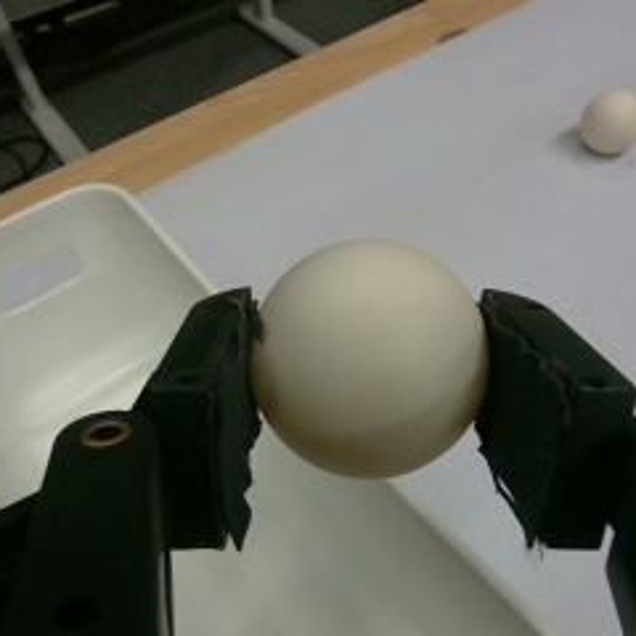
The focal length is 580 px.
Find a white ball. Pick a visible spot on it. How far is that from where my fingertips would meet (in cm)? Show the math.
Where the fingertips would meet: at (361, 356), depth ≈ 11.4 cm
White ball: at (616, 115), depth ≈ 36.0 cm
Forward = object depth - fingertip depth = 36.0 - 11.4 = 24.6 cm
Right of the fingertips ≈ 18.1 cm
Down from the fingertips ≈ -13.5 cm
Total distance = √(forward² + right² + down²) = √(24.6² + 18.1² + (-13.5)²) = 33.4 cm
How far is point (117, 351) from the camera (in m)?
0.30
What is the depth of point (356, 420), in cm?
7.6
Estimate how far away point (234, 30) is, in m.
1.86
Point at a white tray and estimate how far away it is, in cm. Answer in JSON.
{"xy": [38, 314], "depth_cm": 26.6}
